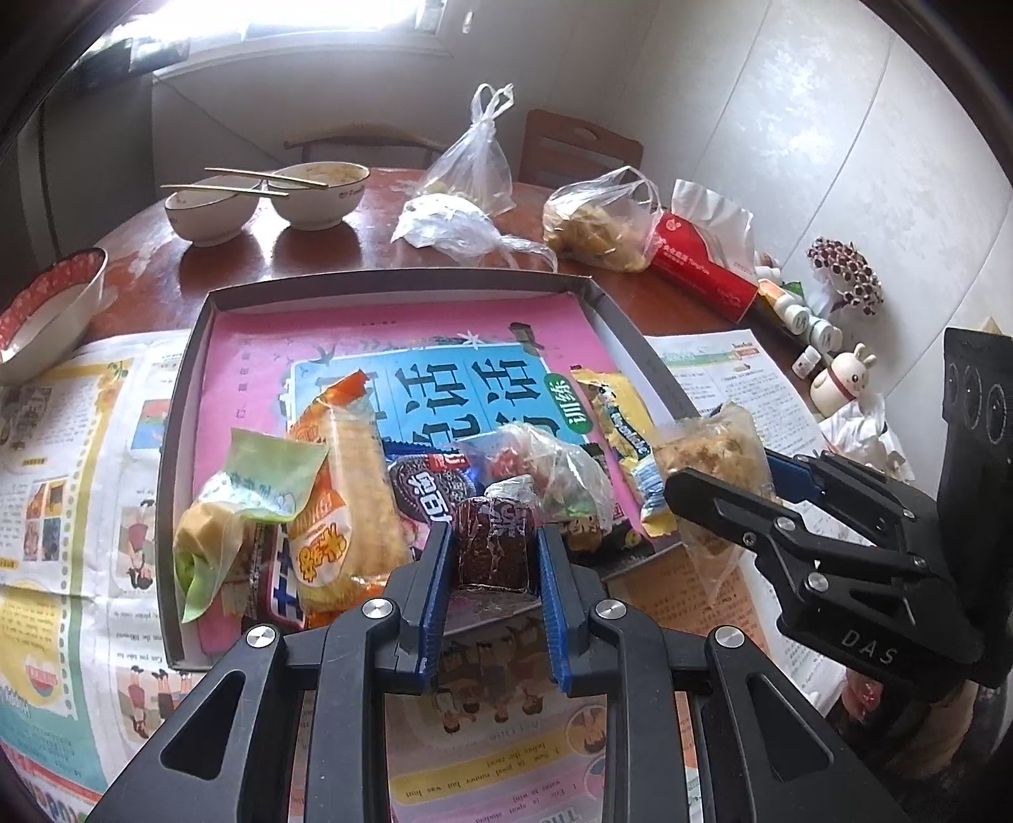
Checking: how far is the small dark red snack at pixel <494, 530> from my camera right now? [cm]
10.8 cm from the camera.
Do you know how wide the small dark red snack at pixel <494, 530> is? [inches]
The small dark red snack at pixel <494, 530>: about 0.8 in.
